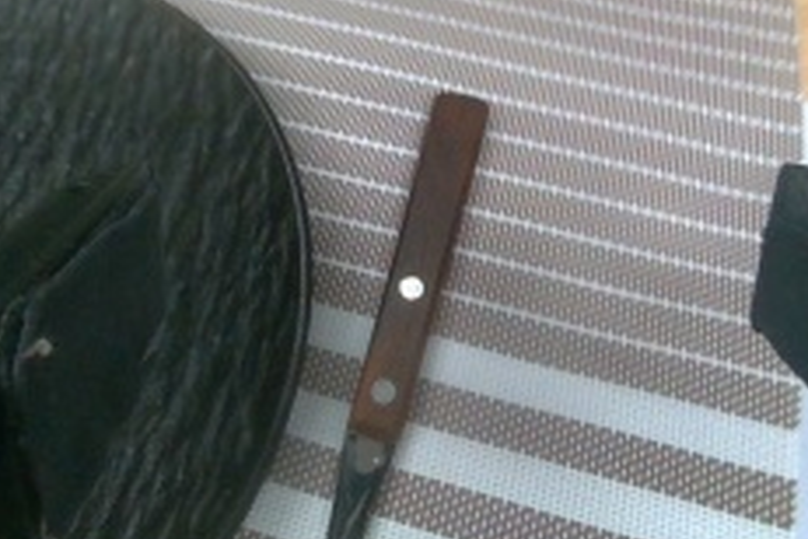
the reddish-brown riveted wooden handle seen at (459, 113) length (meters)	0.10
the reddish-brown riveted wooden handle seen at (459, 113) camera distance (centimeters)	22
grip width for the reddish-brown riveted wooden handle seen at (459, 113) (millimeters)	15
